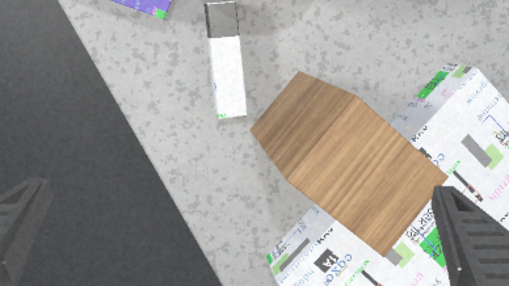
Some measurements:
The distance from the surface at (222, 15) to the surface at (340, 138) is 0.152 m.
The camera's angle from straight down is 15 deg.
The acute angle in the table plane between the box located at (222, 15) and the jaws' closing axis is 84 deg.
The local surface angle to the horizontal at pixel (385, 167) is 0 deg.
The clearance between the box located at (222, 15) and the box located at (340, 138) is 0.015 m.
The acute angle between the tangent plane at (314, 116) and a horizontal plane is 90 deg.
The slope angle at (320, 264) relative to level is 0 deg.
